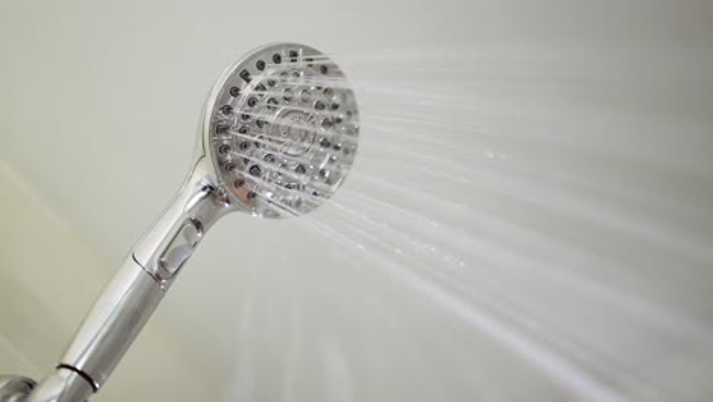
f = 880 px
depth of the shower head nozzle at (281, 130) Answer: 55.7 cm
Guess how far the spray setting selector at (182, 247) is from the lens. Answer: 53.2 cm
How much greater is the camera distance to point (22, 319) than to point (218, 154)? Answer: 17.2 cm
